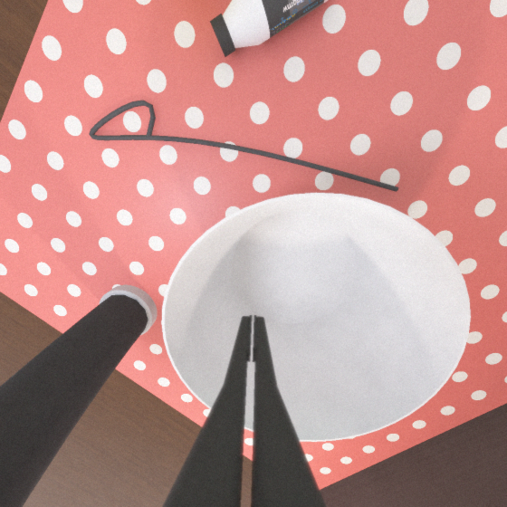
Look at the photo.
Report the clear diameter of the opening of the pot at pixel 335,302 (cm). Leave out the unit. 25.3
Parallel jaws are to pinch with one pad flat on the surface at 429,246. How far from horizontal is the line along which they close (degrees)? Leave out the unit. 6
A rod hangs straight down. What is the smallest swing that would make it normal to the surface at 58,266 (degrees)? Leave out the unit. 0
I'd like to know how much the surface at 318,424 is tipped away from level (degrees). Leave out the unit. 84
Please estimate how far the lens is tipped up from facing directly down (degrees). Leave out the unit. 21
